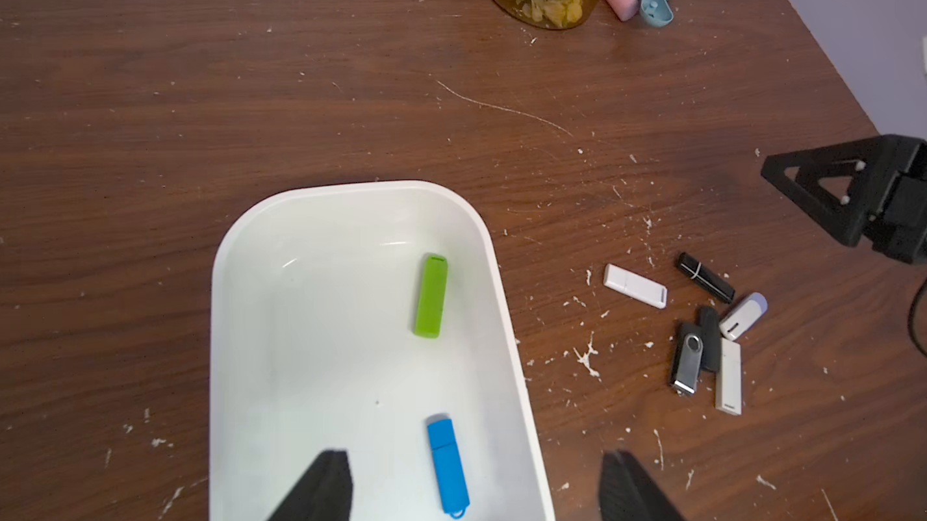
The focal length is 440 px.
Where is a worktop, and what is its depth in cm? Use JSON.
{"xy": [125, 92], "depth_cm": 33.9}
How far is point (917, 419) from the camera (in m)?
0.41
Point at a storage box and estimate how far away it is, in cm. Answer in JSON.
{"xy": [232, 329], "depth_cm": 26.1}
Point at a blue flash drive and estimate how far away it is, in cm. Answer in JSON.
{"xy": [447, 466], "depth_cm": 28.3}
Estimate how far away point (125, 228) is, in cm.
30.1
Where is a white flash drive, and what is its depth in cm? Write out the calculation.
Position in the image: (635, 287)
Edges: (604, 273), (666, 299)
Apparent span = sqrt((666 - 604)**2 + (299 - 273)**2) = 67 px
Physical span ~ 6.0 cm
Distance = focal length * physical span / apparent span = 440 * 6.0 / 67 = 39.4 cm
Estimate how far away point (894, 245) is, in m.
0.27
